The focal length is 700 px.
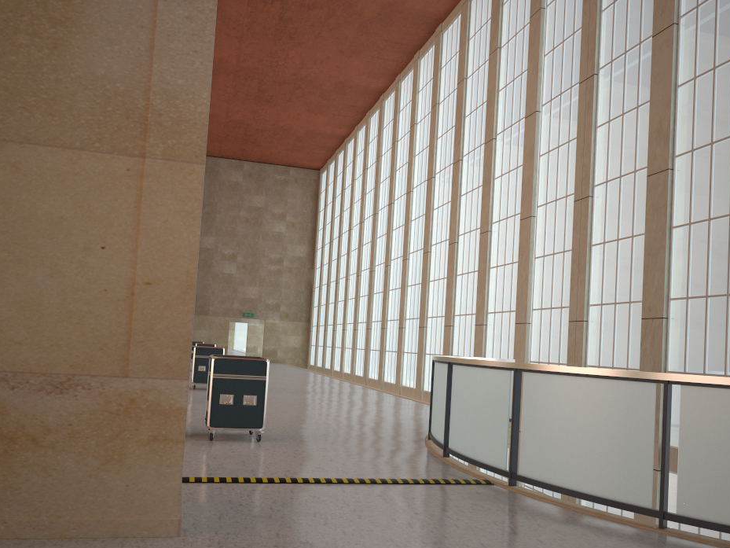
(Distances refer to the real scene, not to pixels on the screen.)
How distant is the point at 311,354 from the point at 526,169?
3947 centimetres

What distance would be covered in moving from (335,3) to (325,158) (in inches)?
1045

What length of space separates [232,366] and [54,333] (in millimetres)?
6470

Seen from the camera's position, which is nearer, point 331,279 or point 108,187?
point 108,187

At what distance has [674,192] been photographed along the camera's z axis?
53.3ft

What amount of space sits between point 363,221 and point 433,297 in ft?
49.1

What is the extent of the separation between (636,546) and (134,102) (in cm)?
662

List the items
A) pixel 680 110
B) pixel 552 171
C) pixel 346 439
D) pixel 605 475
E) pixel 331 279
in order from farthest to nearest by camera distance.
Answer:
pixel 331 279
pixel 552 171
pixel 680 110
pixel 346 439
pixel 605 475

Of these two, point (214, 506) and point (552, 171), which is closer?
point (214, 506)

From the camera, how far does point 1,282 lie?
20.5ft

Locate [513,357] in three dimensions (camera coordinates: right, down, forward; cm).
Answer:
(496, 278, 2306)

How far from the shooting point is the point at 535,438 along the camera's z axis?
9334mm

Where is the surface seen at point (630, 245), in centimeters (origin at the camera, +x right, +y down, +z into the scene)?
(678, -72, 1770)

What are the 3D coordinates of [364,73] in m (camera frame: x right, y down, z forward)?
(-0.04, -11.36, 40.14)

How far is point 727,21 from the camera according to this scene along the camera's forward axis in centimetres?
1520

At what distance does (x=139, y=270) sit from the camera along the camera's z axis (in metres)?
6.54

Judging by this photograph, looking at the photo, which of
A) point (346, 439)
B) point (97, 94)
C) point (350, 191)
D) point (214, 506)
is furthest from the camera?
point (350, 191)

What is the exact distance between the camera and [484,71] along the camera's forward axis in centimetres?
2807

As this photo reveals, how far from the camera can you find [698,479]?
7.45m

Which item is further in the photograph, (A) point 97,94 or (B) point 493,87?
(B) point 493,87

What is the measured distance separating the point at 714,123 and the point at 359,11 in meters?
21.3

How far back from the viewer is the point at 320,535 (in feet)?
22.0

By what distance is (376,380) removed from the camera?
3953 cm
